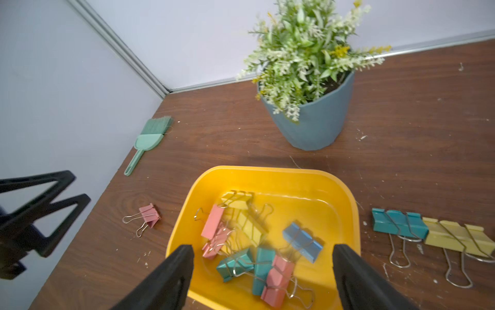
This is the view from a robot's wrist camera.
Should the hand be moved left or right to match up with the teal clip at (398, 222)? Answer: Hmm, right.
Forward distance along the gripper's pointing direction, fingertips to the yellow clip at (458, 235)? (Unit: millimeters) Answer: Something like 71 mm.
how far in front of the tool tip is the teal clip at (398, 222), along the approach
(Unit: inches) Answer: About 3.7 in.
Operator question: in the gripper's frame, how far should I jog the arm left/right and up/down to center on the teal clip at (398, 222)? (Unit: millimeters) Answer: Go 173 mm right and 74 mm down.
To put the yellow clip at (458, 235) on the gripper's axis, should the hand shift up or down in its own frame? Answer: The gripper should go down.
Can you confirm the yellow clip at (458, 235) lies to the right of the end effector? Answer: Yep.
